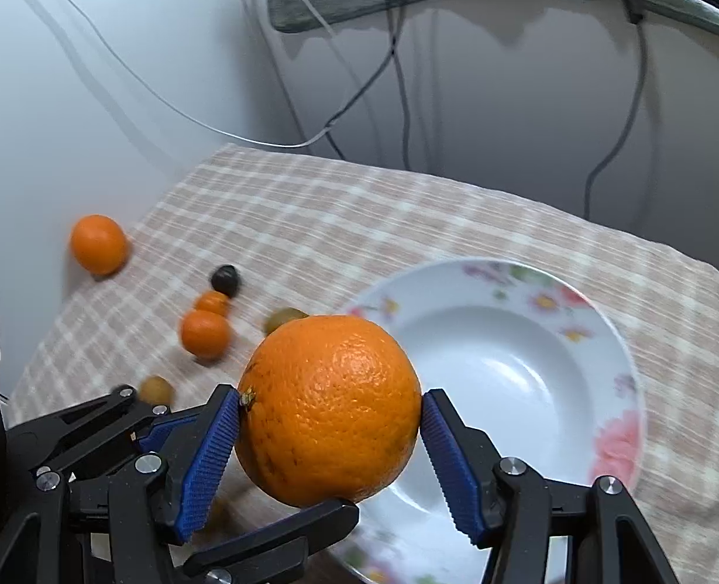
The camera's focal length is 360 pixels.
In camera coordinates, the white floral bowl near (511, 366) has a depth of 19 centimetres.
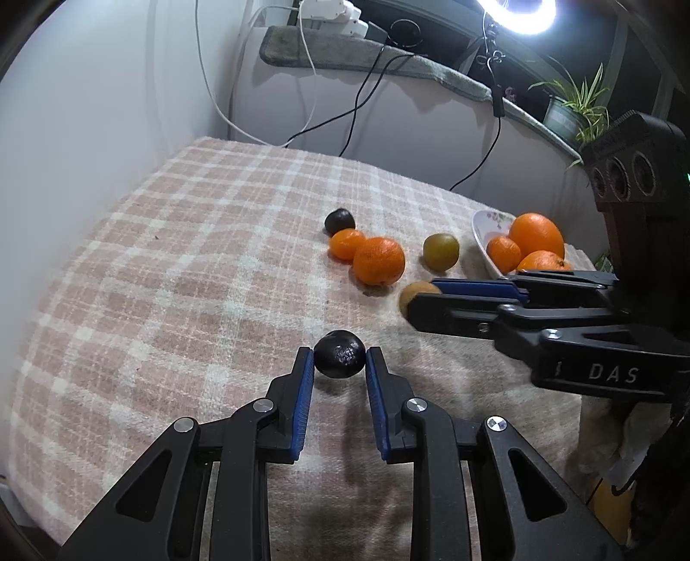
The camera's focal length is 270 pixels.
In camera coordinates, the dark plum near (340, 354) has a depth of 12 centimetres.
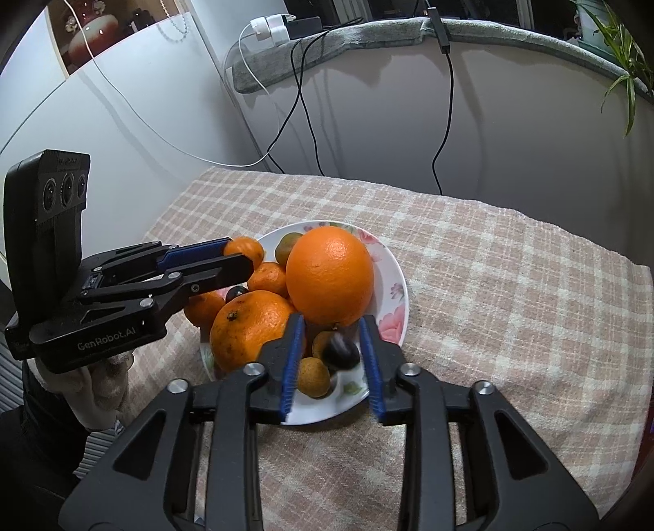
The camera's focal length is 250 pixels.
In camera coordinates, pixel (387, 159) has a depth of 44 centimetres.
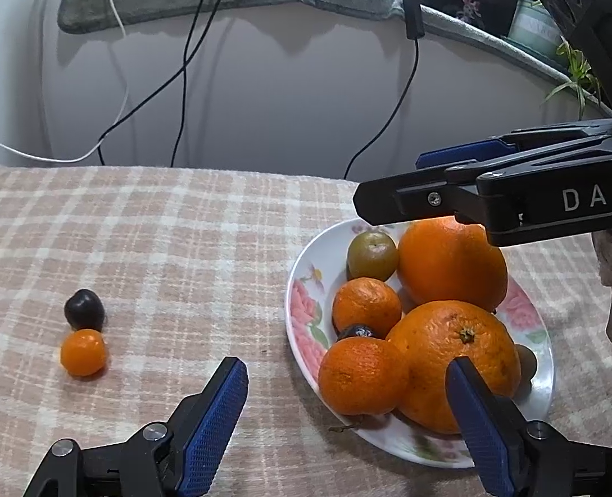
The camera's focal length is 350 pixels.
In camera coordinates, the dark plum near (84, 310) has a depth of 17 centimetres.
